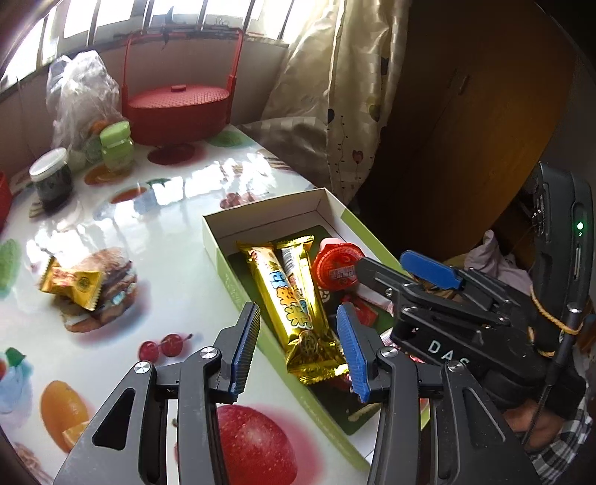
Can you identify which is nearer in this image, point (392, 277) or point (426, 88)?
point (392, 277)

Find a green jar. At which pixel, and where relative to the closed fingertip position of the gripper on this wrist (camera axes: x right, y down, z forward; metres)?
(116, 146), offset (-0.255, -0.183, 0.094)

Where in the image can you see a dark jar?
[50,179]

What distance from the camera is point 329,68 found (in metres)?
0.518

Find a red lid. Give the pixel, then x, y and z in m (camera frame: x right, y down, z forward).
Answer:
(335,267), at (0.034, 0.014, 0.194)

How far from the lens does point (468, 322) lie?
85 millimetres

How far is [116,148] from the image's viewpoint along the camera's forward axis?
8.92 inches

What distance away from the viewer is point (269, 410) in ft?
0.438

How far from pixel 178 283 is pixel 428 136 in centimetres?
88.4

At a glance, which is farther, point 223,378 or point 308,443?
point 308,443

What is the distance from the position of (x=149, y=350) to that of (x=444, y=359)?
187 millimetres

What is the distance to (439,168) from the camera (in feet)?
2.273

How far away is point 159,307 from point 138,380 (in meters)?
0.118

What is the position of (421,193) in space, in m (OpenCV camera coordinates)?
(0.493, -0.225, 0.788)

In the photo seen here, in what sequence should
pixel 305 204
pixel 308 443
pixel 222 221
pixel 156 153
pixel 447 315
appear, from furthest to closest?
pixel 156 153 > pixel 305 204 > pixel 222 221 > pixel 308 443 > pixel 447 315

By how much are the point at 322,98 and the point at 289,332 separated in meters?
0.664

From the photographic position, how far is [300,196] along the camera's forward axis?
0.807 ft

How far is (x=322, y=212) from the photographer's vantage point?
0.275 meters

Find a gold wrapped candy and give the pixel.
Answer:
[73,282]

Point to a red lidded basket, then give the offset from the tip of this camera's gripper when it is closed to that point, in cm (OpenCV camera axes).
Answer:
(179, 101), offset (-19.5, -28.4, 15.6)

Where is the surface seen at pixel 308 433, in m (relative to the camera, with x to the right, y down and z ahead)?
(0.009, 0.132, 0.127)

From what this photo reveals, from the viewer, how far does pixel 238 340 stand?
0.283ft

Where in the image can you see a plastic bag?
(78, 101)
